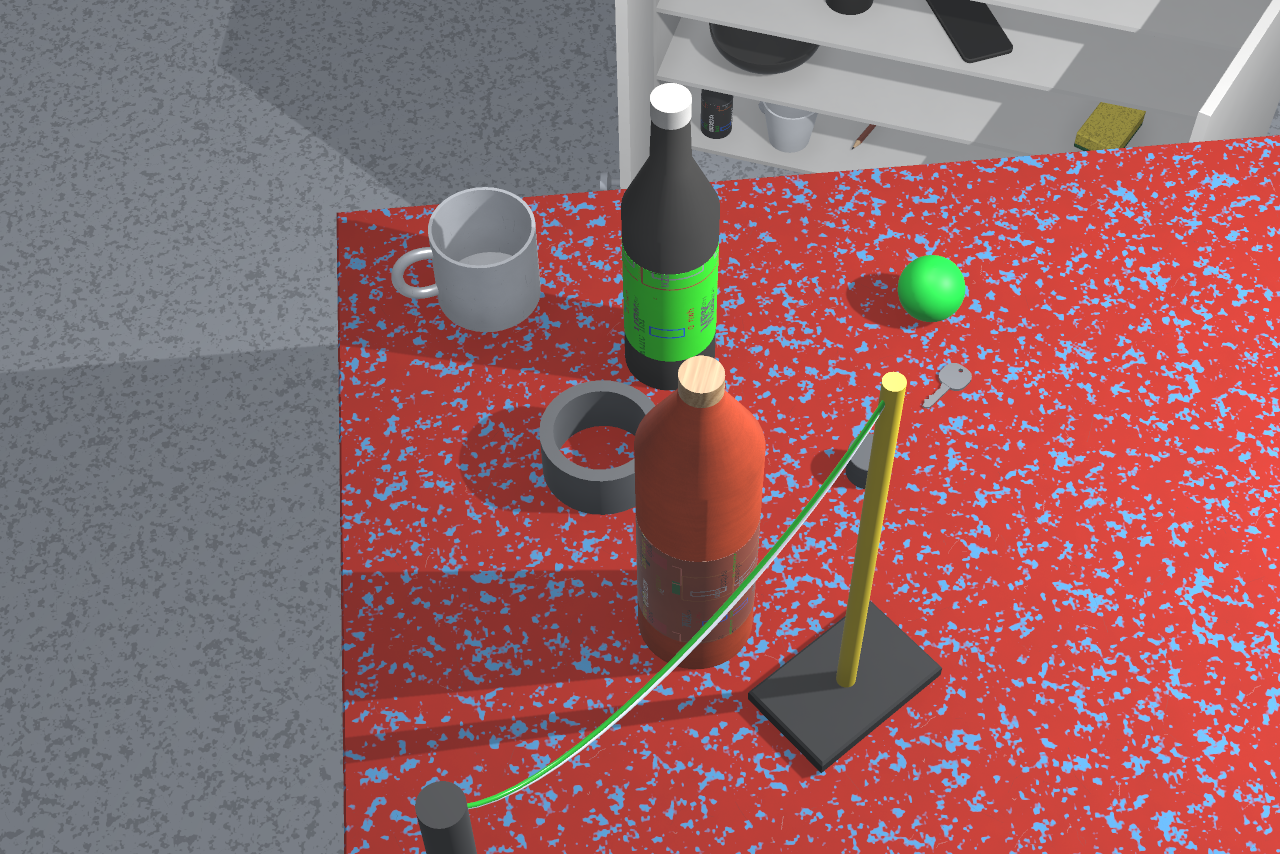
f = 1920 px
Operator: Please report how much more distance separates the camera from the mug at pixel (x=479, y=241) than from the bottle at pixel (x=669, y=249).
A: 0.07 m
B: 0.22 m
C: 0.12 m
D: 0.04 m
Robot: B
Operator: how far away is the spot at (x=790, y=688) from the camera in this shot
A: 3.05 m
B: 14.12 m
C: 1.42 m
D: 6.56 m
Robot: C
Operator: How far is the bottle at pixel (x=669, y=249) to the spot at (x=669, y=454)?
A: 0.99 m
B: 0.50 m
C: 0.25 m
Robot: C
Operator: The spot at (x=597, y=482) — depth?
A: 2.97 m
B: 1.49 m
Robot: B
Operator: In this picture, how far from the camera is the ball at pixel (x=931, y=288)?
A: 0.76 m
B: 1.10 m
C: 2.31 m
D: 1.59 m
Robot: D
